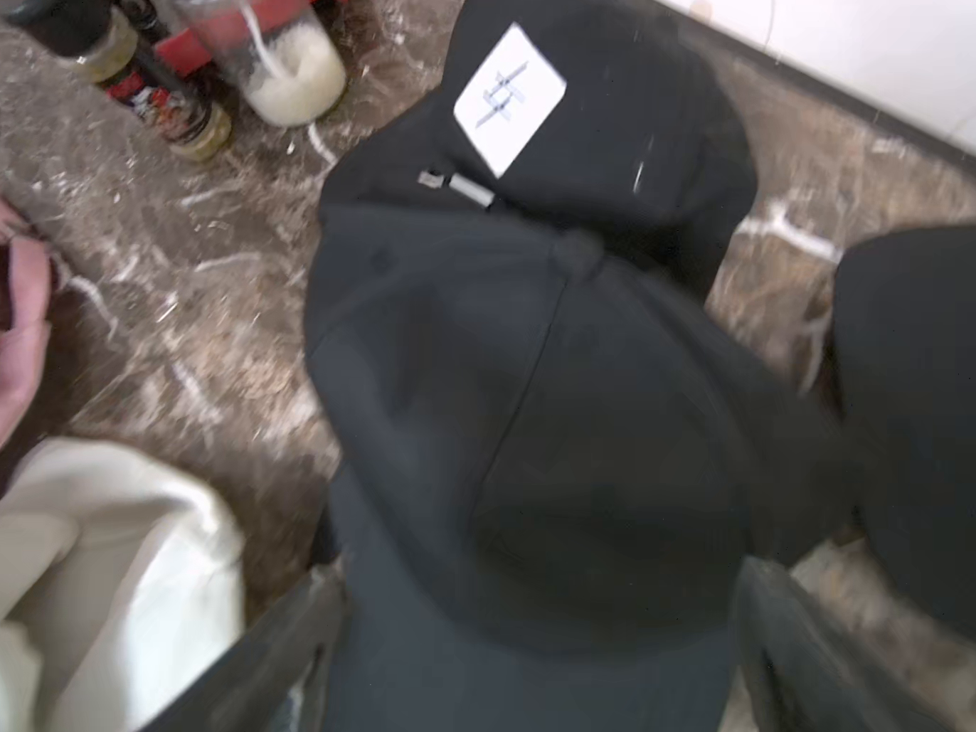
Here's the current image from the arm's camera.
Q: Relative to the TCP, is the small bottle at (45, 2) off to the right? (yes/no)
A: No
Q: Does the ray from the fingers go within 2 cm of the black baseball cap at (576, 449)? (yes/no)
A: Yes
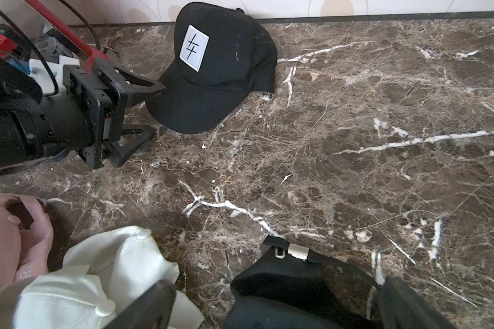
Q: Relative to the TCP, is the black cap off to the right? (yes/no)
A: No
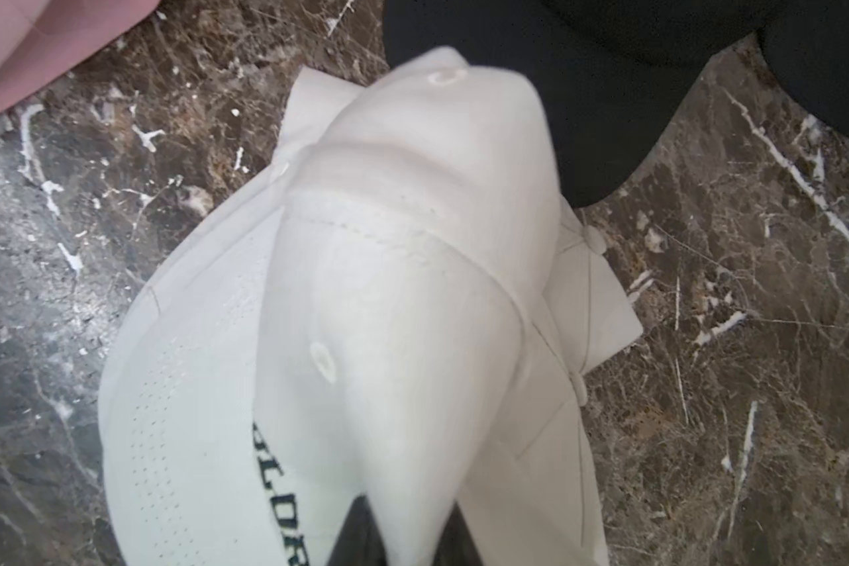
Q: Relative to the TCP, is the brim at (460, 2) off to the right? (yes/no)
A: Yes
